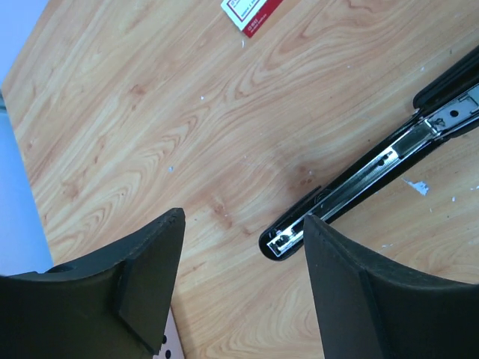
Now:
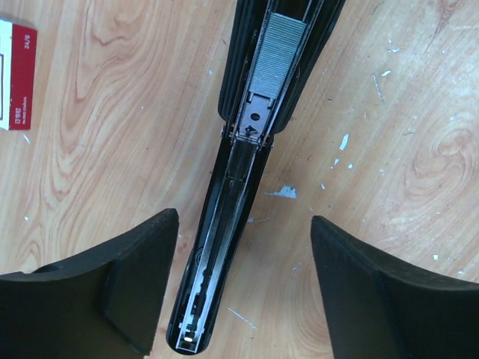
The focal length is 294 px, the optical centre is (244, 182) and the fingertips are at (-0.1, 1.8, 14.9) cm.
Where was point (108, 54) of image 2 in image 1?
[349, 16]
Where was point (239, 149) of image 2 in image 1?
[417, 131]
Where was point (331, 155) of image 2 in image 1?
[476, 181]
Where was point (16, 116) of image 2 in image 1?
[251, 24]
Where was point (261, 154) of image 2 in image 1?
[432, 144]
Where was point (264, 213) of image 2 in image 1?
[390, 192]
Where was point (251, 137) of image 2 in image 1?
[435, 127]
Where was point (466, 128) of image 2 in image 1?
out of view
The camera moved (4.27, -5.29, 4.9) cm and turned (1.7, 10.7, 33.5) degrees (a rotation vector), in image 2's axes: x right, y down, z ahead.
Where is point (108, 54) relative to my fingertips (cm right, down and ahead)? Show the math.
Match in image 1: (349, 16)
Lens distortion: small
Corrected for the turn = (349, 16) rotated by (-1.7, -10.7, -33.5) degrees = (191, 16)
Shift in x = 191 - 108 = 83 px
Pixels from centre = 191 - 244 = -53 px
Depth = (focal length × move right - pixels from centre × move ahead) / shift = (294 × 4.27 - (-53) × 4.9) / 83 = (1255.38 - (-259.7)) / 83 = 1515.08 / 83 = 18.3 cm
Right of the camera = (x - centre x) × depth / focal length = (108 - 244) × 18.3 / 294 = -8.5 cm
Down from the camera = (y - centre y) × depth / focal length = (54 - 182) × 18.3 / 294 = -8.0 cm
From the fingertips = (right, down, depth) - fingertips = (-8.5, -8.0, 18.3) - (-0.1, 1.8, 14.9) = (-8.4, -9.8, 3.4) cm
Between the fingers? no
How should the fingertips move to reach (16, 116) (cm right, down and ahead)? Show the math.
Match in image 1: (251, 24)
Lens distortion: small
Corrected for the turn = (251, 24) rotated by (-1.7, -10.7, -33.5) degrees = (110, 67)
Shift in x = 110 - 16 = 94 px
Pixels from centre = 110 - 244 = -134 px
Depth = (focal length × move right - pixels from centre × move ahead) / shift = (294 × 4.27 - (-134) × 4.9) / 94 = (1255.38 - (-656.6)) / 94 = 1911.98 / 94 = 20.3 cm
Right of the camera ≈ -16.0 cm
Down from the camera ≈ -4.7 cm
From the fingertips = (right, down, depth) - fingertips = (-16.0, -4.7, 20.3) - (-0.1, 1.8, 14.9) = (-15.9, -6.5, 5.4) cm
Between the fingers? no
